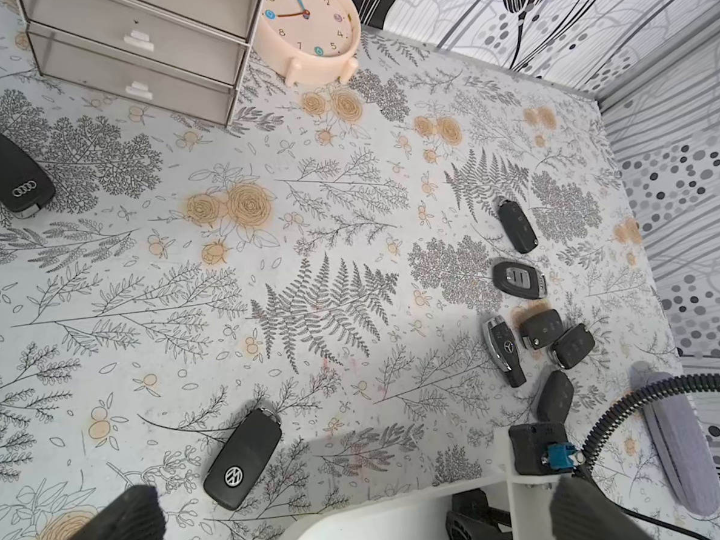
distance from fingertips to the car key at pixel (240, 463): 238 millimetres
the Audi key at pixel (13, 177) offset from gripper (L/R): left: 238 millimetres
the Audi key at pixel (13, 177) ahead of fingertips along the approach axis: 222 millimetres
